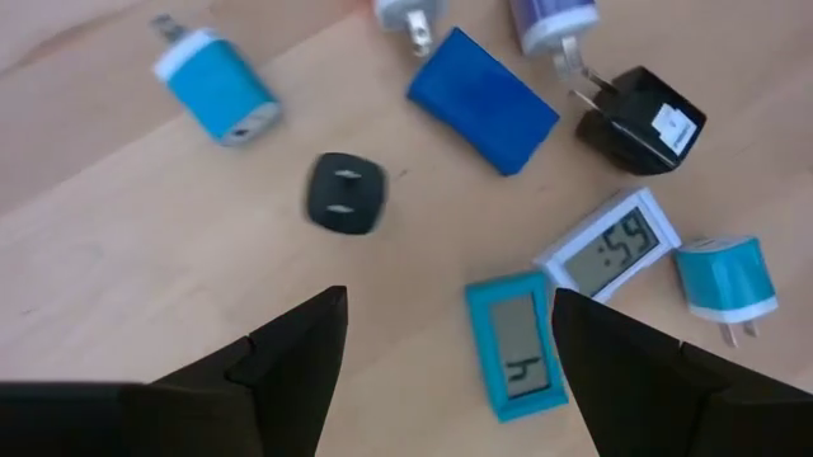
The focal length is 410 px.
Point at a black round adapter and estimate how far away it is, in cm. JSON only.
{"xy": [343, 194], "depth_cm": 14.6}
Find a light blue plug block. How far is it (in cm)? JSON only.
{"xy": [724, 282], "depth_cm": 19.1}
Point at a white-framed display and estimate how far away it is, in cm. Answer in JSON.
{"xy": [610, 245], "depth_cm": 19.8}
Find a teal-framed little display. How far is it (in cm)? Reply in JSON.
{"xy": [515, 345], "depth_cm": 19.4}
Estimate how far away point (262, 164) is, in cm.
18.4
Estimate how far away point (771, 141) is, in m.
0.23
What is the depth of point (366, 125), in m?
0.19
